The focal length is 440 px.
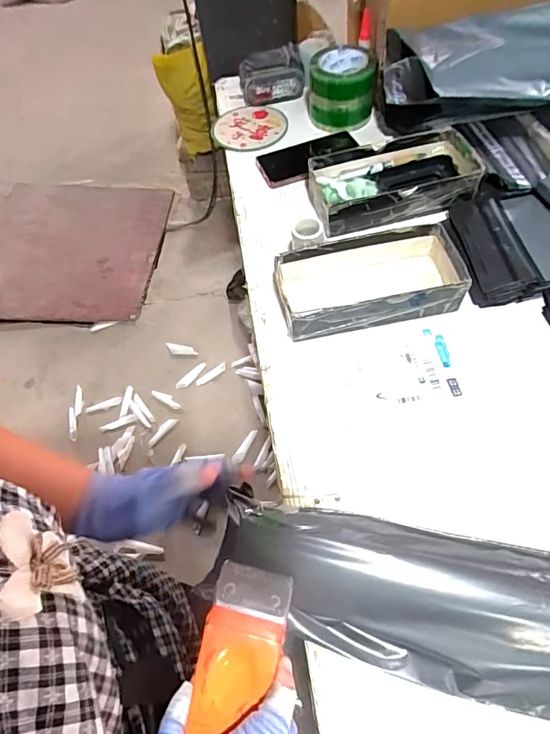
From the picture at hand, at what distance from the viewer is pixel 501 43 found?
2.381 feet

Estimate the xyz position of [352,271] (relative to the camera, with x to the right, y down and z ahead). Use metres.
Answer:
(0.104, -0.129, 0.587)

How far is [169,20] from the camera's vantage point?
2.043m

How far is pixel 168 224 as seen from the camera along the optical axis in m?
1.862

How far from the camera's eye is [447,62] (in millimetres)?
715

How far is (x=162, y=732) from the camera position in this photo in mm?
306

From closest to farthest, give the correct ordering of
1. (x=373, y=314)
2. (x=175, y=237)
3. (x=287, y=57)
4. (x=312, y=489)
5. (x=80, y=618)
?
(x=80, y=618), (x=312, y=489), (x=373, y=314), (x=287, y=57), (x=175, y=237)

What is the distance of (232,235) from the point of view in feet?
5.813

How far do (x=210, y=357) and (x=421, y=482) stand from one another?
113.3 centimetres

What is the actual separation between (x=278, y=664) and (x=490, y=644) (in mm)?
163

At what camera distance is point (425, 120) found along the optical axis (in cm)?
72.0

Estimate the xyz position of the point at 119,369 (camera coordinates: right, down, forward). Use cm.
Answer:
(-54.0, 0.9, 151.4)

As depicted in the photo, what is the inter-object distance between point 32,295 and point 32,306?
46 millimetres

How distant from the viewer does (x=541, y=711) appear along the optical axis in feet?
1.062

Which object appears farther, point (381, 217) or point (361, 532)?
point (381, 217)

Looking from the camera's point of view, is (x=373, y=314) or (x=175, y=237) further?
(x=175, y=237)

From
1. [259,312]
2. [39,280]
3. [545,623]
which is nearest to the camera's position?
[545,623]

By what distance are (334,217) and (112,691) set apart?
54.8 centimetres

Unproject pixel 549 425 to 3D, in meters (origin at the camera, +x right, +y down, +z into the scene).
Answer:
(0.318, 0.068, 0.504)

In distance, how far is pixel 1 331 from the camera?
1627 millimetres

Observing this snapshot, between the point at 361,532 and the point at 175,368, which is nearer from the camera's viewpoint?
the point at 361,532

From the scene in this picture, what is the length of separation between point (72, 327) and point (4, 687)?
1.607m

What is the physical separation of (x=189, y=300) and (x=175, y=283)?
107 mm
